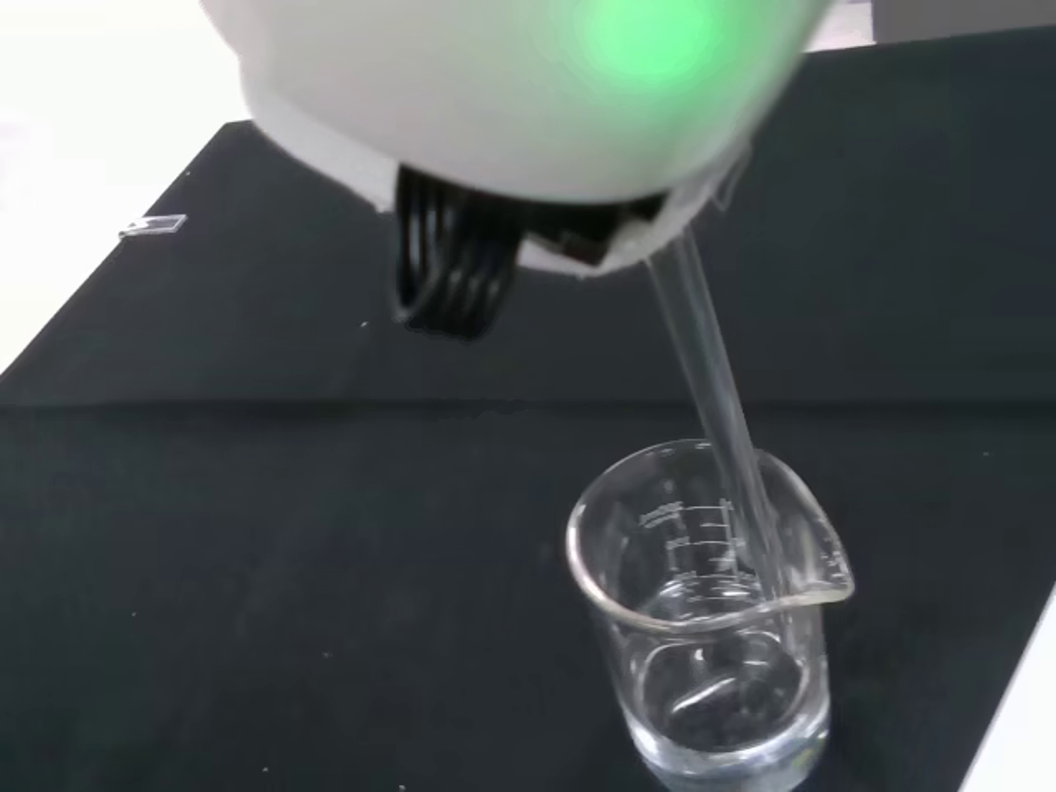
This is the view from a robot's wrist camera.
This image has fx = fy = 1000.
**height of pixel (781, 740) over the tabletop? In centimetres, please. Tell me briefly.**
It's 2.2 centimeters up.

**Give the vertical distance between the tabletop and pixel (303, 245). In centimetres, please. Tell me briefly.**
Its height is 0.0 centimeters.

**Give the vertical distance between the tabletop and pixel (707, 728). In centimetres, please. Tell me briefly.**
It's 3.2 centimeters up.

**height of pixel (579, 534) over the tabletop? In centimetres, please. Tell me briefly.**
It's 9.4 centimeters up.

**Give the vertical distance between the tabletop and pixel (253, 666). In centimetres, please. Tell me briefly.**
Its height is 0.0 centimeters.

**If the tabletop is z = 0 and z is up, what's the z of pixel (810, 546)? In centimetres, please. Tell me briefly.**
It's 8.5 centimeters up.

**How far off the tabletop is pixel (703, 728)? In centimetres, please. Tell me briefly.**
It's 3.2 centimeters up.

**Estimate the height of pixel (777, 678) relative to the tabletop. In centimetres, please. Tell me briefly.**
It's 4.5 centimeters up.

